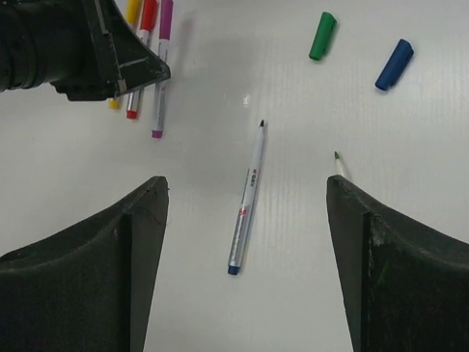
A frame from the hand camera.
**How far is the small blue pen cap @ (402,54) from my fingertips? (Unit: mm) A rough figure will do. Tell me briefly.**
approx 209 millimetres

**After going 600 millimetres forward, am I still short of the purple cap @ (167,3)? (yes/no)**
No

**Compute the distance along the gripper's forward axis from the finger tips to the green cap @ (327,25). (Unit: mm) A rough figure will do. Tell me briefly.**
About 203 millimetres along the axis.

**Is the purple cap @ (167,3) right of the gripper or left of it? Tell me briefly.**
Looks like left.

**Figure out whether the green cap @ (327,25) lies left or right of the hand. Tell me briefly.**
Right, that's it.

